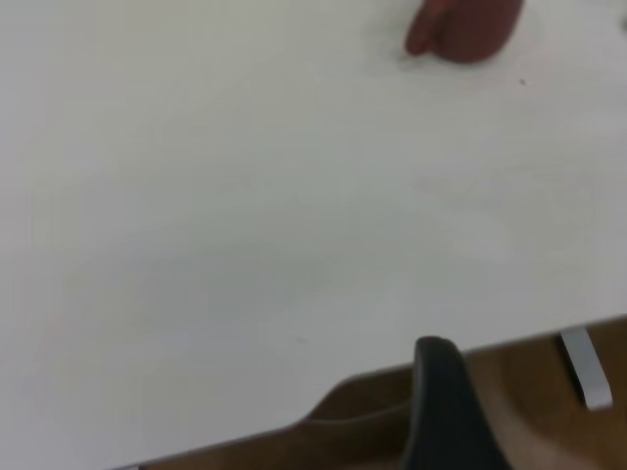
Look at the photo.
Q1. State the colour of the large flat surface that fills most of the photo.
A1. The surface is a pale greyish white.

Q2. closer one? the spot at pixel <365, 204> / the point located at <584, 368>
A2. spot at pixel <365, 204>

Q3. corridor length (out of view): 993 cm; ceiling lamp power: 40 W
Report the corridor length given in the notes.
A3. The corridor length is given as 993 cm.

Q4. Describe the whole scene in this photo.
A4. A blurry, pale surface with a slanted lower edge fills most of the view, with a dark red object resting on it near the top. Below the edge there is a brown area with a light grey strip on the right, and dark, finger-like shapes, probably parts of the gripper, rise from the bottom.

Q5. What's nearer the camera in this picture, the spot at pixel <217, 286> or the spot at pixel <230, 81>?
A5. spot at pixel <217, 286>

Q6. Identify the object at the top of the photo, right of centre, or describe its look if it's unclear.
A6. It looks like a dark red mug or cup, cut off by the top of the photo, with what seems to be a handle on its left.

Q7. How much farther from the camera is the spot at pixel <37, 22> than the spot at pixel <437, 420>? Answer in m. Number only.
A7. 0.496

